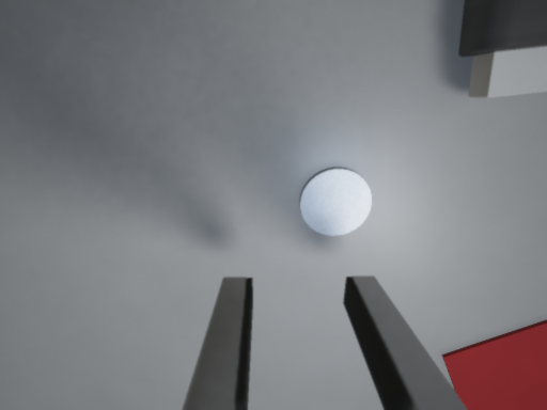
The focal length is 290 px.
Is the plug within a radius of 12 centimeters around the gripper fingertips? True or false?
true
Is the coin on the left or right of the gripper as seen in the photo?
right
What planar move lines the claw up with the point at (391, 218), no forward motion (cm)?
right 3.2 centimeters, then up 1.4 centimeters
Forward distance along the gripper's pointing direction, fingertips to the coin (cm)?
about 1.6 centimeters
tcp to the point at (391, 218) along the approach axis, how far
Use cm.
about 1.8 centimeters
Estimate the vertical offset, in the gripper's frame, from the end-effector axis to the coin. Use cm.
up 2.1 centimeters
